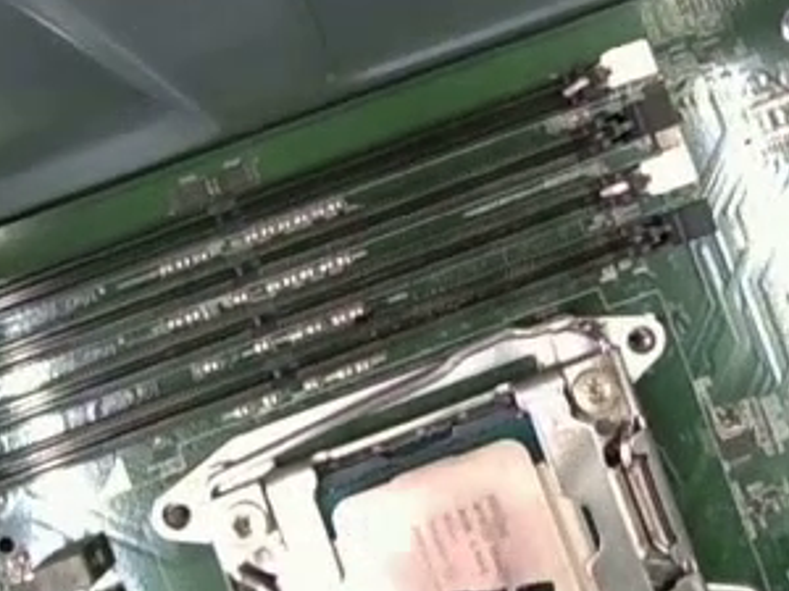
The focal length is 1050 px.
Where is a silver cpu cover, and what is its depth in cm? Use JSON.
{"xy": [490, 471], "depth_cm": 19.1}
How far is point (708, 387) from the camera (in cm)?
20.2
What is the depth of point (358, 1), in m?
0.141
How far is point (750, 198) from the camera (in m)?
0.204
